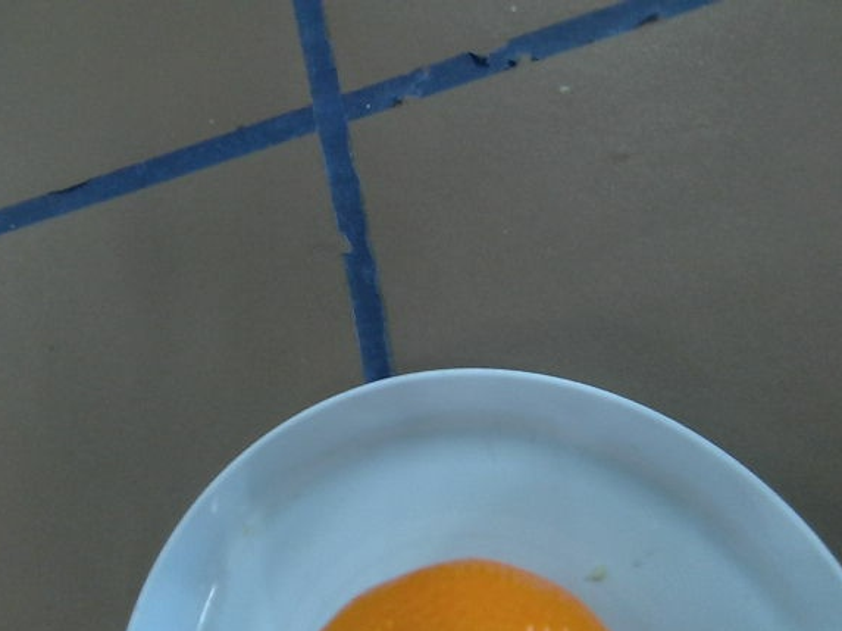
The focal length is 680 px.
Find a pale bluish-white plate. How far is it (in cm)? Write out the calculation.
Location: (551, 477)
Edges: (171, 537), (816, 537)
Apparent span = 816 - 171 = 645 px
True span ≈ 15.6 cm
Distance from the camera = focal length × true span / apparent span = 680 × 15.6 / 645 = 16.4 cm
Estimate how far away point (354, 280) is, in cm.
20.6
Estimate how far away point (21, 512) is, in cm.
22.1
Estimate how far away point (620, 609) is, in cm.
16.8
